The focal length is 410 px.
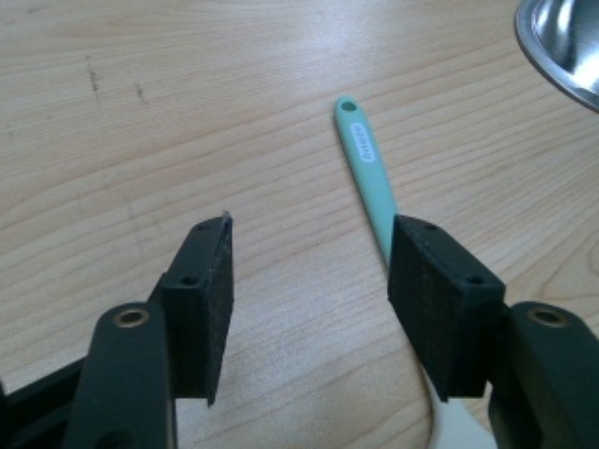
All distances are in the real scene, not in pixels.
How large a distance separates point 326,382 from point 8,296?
121mm

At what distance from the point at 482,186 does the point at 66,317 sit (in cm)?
18.3

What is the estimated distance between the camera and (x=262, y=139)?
19.4 cm

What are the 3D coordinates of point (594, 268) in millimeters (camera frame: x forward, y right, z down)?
(175, 121, 18)

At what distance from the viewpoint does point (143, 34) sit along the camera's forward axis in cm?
22.6

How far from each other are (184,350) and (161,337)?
12 millimetres

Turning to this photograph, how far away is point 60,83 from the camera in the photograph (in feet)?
0.660

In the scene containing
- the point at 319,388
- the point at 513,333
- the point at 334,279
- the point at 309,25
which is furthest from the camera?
the point at 309,25

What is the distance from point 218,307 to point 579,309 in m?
0.151

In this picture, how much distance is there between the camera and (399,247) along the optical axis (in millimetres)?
100

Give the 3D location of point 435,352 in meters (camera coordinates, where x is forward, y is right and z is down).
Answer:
(0.084, 0.027, 0.026)

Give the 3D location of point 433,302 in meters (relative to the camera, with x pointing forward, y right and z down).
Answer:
(0.084, 0.027, 0.016)

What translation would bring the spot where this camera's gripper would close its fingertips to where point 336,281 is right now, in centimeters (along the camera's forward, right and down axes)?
(4.6, 1.3, 1.5)

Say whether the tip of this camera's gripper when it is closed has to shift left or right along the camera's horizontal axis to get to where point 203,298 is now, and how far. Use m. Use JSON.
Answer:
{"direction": "left", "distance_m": 0.018}

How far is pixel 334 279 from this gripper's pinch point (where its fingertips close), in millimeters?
50

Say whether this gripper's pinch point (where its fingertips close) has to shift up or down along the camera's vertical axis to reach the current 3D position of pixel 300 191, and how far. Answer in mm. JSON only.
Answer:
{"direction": "up", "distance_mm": 22}

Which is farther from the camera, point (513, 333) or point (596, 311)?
point (596, 311)

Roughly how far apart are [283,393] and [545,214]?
139mm

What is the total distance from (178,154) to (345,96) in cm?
8.7

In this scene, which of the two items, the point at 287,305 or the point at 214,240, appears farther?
the point at 287,305

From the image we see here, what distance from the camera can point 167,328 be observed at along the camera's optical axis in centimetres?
7.0

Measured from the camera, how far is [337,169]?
0.189 m

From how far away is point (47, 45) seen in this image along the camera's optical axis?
8.44 inches

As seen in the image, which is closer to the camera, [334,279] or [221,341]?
[221,341]

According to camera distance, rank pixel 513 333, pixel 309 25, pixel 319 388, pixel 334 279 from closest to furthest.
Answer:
pixel 513 333
pixel 319 388
pixel 334 279
pixel 309 25

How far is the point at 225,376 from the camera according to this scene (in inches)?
5.42

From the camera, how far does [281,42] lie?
233mm
